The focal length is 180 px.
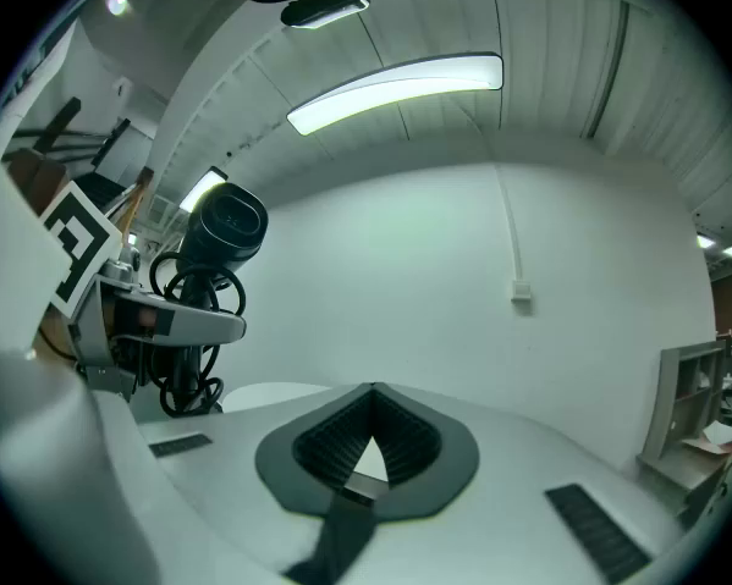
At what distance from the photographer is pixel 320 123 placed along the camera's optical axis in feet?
2.740

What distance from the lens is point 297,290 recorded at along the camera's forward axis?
1.291m

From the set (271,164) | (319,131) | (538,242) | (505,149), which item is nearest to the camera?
(538,242)

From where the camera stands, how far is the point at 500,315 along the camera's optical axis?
2.374ft

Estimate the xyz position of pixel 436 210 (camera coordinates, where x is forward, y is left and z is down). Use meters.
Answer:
(0.960, -0.405, -0.469)

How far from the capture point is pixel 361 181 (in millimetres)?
1263

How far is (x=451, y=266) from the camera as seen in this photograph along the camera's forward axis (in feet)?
2.843

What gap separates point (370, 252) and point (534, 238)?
0.899 metres

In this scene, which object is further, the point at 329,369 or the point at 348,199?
the point at 348,199

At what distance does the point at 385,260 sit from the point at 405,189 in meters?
0.504

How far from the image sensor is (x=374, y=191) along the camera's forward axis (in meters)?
1.186

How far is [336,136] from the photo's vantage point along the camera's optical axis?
4.021 feet

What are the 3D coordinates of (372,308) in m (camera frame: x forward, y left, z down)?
(1.008, -0.033, 0.088)

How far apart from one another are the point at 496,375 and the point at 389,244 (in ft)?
2.852

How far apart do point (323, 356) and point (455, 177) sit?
4.472 feet

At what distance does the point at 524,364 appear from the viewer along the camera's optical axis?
63.0cm

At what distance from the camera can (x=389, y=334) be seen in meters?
0.937

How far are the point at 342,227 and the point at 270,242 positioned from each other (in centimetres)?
82.0

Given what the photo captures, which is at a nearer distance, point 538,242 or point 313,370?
point 538,242

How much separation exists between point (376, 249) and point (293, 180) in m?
1.402

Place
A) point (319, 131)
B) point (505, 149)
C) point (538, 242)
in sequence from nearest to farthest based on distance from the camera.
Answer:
1. point (538, 242)
2. point (505, 149)
3. point (319, 131)

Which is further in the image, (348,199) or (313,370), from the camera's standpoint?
(348,199)

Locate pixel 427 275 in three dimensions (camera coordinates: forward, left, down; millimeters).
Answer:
(913, -313, -87)
